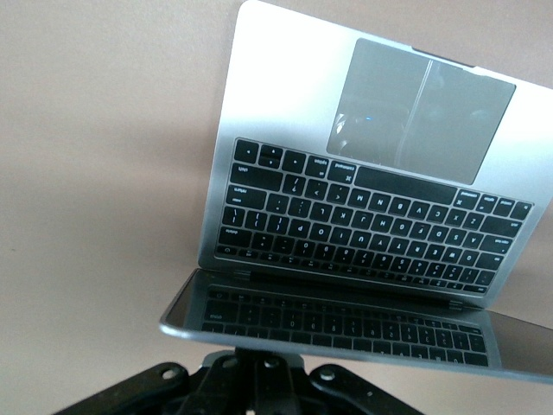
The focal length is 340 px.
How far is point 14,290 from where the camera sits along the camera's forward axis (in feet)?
0.946

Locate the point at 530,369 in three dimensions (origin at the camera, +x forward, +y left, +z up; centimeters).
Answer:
(22.6, -17.0, -10.7)

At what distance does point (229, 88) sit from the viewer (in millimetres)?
239

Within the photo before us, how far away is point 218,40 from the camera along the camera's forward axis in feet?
0.761

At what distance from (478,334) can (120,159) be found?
31.5 centimetres

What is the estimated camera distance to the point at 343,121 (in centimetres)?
25.5

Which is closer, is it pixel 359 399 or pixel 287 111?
pixel 359 399

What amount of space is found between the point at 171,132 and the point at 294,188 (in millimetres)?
104

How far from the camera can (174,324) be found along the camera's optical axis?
0.175 metres

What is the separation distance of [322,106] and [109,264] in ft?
0.726

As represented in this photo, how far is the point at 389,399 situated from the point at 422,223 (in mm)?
226

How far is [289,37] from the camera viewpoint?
0.757ft

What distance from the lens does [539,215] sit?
307 millimetres

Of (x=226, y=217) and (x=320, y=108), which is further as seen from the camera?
(x=226, y=217)

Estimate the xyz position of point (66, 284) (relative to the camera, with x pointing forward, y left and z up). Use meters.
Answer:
(0.291, 0.186, -0.064)

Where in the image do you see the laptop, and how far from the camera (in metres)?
(363,200), 0.282 metres

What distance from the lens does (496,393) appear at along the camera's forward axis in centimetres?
40.3

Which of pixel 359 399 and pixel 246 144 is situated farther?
pixel 246 144
